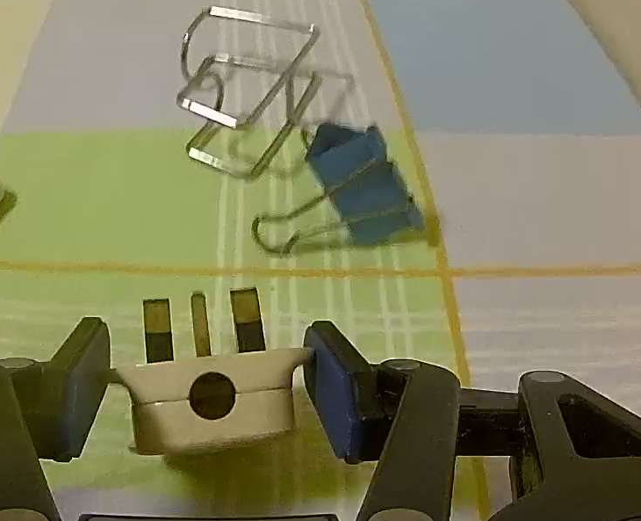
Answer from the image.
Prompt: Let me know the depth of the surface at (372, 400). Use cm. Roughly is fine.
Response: I'd estimate 10 cm.

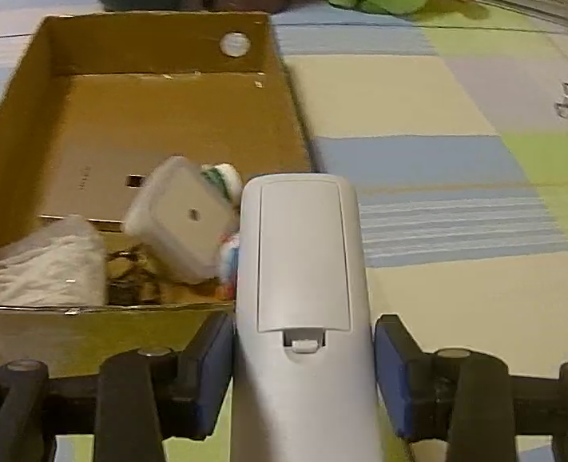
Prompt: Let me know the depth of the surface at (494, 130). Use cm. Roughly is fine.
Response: I'd estimate 51 cm.

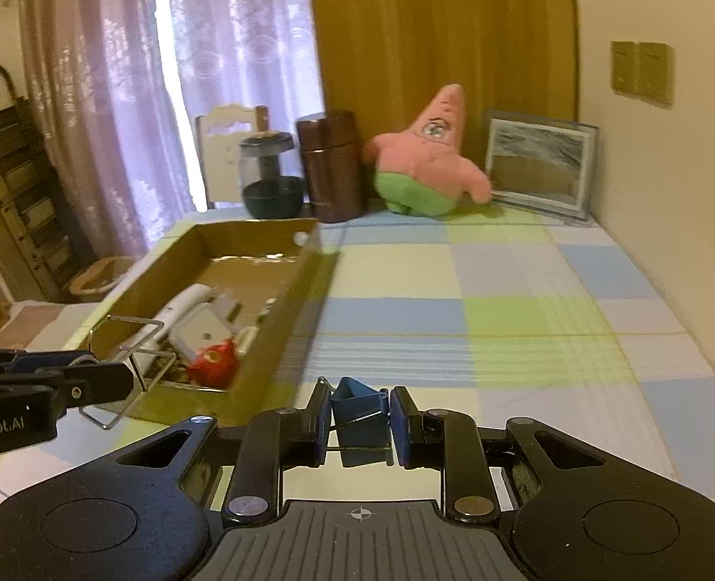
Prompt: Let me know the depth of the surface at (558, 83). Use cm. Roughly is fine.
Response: I'd estimate 59 cm.

